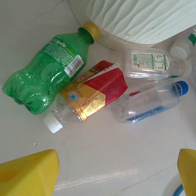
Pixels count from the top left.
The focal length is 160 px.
Could you tell me the width of the green bottle located at (45, 77) in cm? Return JSON. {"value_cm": 5.7}
How long is the green bottle located at (45, 77), measured along its longest visible side in cm? Return JSON. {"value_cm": 15.8}
